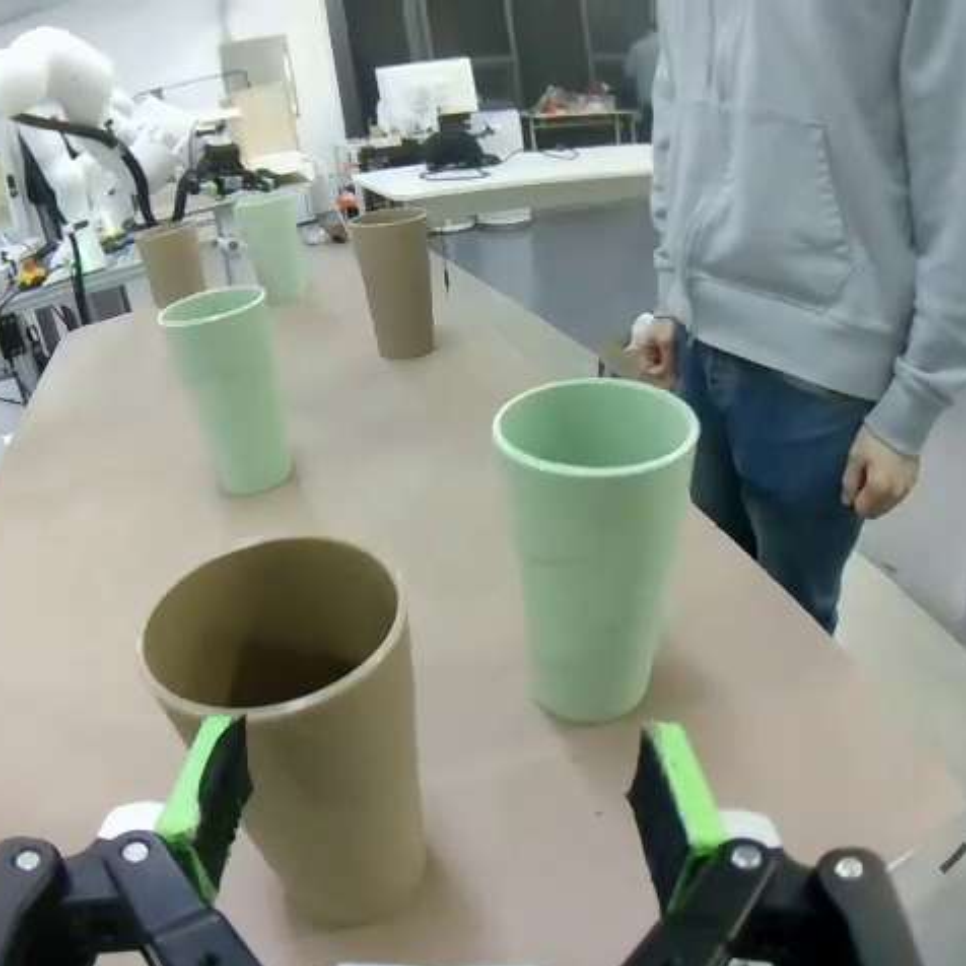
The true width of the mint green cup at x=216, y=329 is seven centimetres.
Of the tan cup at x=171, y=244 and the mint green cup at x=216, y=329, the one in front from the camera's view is the mint green cup.
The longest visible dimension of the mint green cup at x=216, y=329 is eighteen centimetres.
